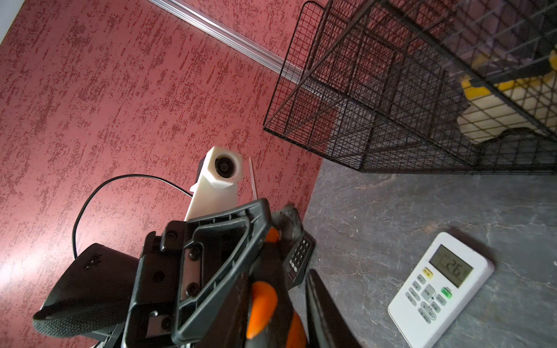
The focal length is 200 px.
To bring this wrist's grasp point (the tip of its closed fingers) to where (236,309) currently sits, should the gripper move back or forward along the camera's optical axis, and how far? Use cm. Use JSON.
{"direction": "back", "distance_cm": 2.4}

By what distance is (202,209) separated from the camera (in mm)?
176

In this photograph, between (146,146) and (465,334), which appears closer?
(465,334)

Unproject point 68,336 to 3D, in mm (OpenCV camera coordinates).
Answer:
(-163, 124, 154)

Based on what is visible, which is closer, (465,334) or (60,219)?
(465,334)

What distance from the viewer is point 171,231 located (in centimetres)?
13.5

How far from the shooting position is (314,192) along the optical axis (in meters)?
0.639

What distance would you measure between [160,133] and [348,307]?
2.087 feet

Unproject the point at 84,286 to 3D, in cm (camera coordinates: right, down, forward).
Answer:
(-14.7, 8.5, 15.1)

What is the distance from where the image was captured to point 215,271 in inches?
4.86

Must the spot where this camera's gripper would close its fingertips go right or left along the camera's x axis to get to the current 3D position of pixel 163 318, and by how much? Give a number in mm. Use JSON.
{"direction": "left", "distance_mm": 66}

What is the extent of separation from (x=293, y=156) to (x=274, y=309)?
640 millimetres

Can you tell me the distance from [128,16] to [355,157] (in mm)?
754

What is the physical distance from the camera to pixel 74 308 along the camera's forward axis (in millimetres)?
147

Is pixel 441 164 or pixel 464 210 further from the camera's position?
pixel 441 164

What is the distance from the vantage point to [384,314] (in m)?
0.291

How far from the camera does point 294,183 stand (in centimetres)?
70.5

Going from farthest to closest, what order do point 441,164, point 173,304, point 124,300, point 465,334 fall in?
point 441,164
point 465,334
point 124,300
point 173,304

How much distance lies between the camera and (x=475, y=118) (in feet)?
0.696

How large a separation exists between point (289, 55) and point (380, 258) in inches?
23.31

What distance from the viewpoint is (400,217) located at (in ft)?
1.057

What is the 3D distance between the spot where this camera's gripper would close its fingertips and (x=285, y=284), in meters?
0.008

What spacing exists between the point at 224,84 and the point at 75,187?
1.664 feet

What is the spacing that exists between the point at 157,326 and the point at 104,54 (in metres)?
0.733

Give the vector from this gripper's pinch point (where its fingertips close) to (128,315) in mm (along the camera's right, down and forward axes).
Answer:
(-83, 28, 17)

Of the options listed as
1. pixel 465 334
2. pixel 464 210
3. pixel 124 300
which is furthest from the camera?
pixel 464 210

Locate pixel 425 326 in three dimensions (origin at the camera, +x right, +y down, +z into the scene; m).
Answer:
(0.173, 0.171, 0.225)
